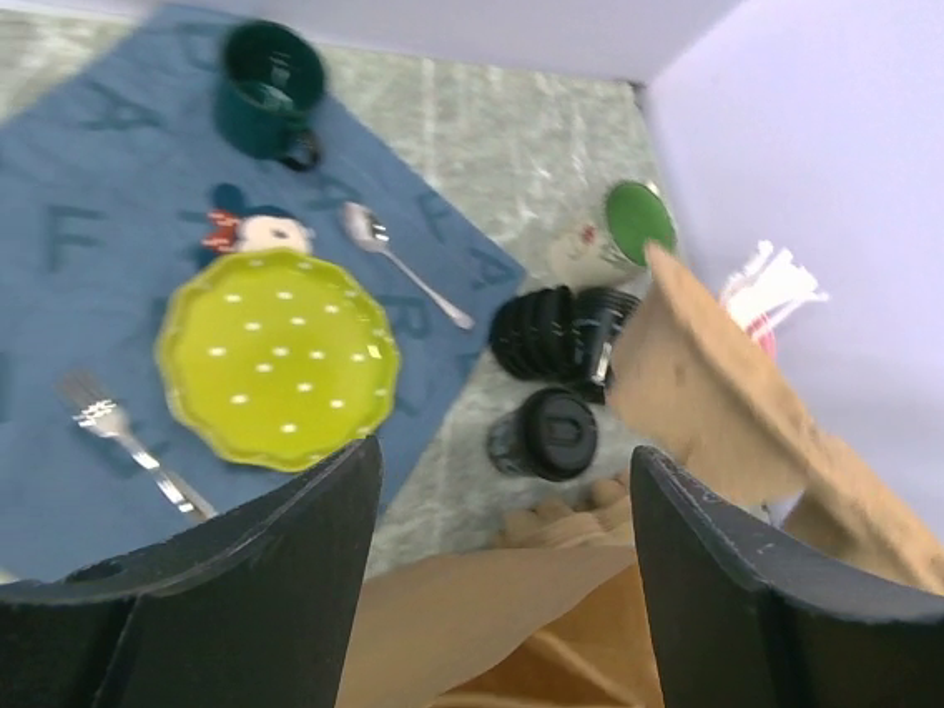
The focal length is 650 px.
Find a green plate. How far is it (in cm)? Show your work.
Location: (275, 351)
Opposite edges: (200, 434), (353, 282)
Apparent span = √((353 - 200)² + (434 - 282)²) = 216 px
Real span ≈ 19.0 cm
Depth = focal length · real span / apparent span = 650 · 19.0 / 216 = 57.2 cm
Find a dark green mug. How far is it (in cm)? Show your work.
Location: (271, 88)
Opposite edges: (266, 158), (274, 24)
Apparent span = √((274 - 266)² + (158 - 24)²) = 134 px
Real span ≈ 11.3 cm
Depth = focal length · real span / apparent span = 650 · 11.3 / 134 = 54.8 cm
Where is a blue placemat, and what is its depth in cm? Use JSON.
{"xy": [117, 163], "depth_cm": 53.5}
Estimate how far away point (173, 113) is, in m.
0.570
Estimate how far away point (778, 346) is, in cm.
86.2
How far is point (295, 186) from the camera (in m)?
0.615
